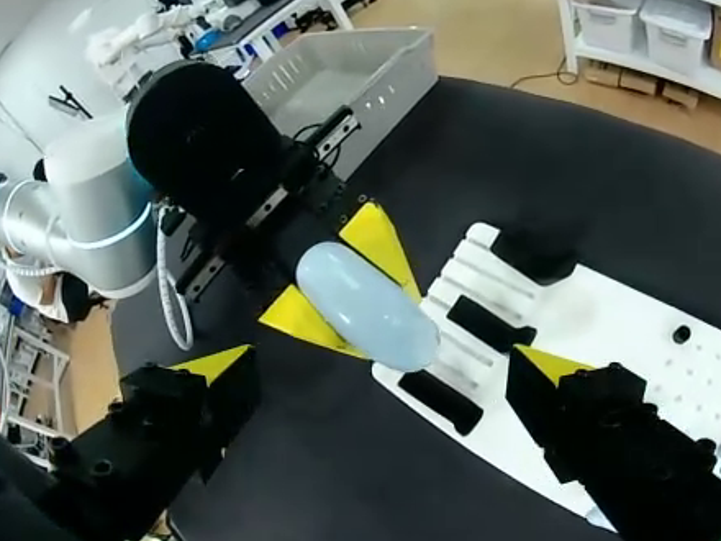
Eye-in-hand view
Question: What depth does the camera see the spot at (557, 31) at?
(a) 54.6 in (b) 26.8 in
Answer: (a)

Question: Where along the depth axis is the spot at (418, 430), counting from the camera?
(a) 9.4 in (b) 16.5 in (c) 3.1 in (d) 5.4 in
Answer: (a)

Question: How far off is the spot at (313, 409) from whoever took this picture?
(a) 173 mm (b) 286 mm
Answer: (b)

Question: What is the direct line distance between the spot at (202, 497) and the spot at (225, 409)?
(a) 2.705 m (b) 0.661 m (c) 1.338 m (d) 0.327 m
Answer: (d)

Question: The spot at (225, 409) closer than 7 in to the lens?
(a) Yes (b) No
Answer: (a)

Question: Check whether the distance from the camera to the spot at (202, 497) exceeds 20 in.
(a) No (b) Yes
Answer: (a)

